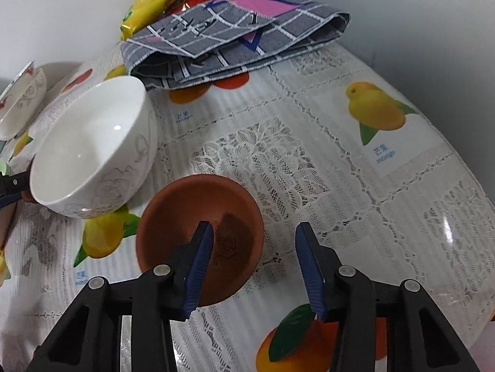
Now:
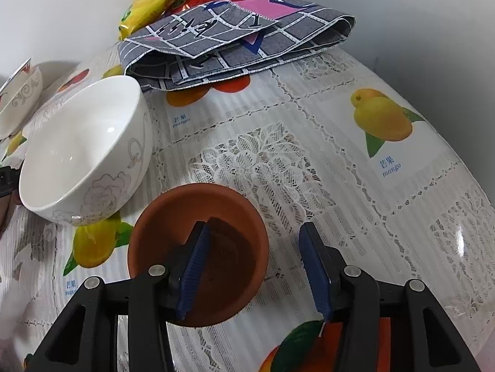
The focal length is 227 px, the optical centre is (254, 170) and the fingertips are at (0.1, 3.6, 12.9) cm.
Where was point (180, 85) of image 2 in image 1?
[183, 84]
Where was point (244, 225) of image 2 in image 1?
[242, 213]
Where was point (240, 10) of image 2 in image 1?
[238, 9]
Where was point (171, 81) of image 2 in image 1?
[174, 79]
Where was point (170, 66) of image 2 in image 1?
[172, 65]
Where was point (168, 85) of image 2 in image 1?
[171, 84]
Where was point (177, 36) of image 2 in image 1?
[178, 36]
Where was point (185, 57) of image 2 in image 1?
[186, 57]
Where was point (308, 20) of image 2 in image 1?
[304, 17]
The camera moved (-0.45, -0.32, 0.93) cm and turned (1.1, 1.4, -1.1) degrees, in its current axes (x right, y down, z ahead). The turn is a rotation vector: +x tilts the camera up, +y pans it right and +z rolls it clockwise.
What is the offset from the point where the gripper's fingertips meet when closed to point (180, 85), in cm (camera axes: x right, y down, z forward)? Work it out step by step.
Same point in image 1: (183, 84)
Lens distortion: too large to triangulate
Estimated depth ~ 18.5 cm
Right of the camera ~ -6.6 cm
Down from the camera ~ -7.5 cm
Offset = (right, down, depth) - fingertips = (-6.6, -7.5, 18.5) - (0.1, 3.6, 12.9) = (-6.7, -11.1, 5.6) cm
Between the fingers? no
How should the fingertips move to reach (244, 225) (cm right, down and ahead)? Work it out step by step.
Same point in image 1: (242, 213)
Lens distortion: small
With the camera's turn undone = (242, 213) rotated by (-1.1, -1.4, 1.1) degrees = (236, 217)
Shift in x = 236 - 244 = -8 px, too small to triangulate
Estimated depth ~ 10.5 cm
Right of the camera = (x - centre x) * depth / focal length = (244 - 254) * 10.5 / 227 = -0.5 cm
Down from the camera = (y - centre y) * depth / focal length = (225 - 170) * 10.5 / 227 = 2.5 cm
Offset = (right, down, depth) - fingertips = (-0.5, 2.5, 10.5) - (0.1, 3.6, 12.9) = (-0.6, -1.1, -2.4) cm
Between the fingers? maybe
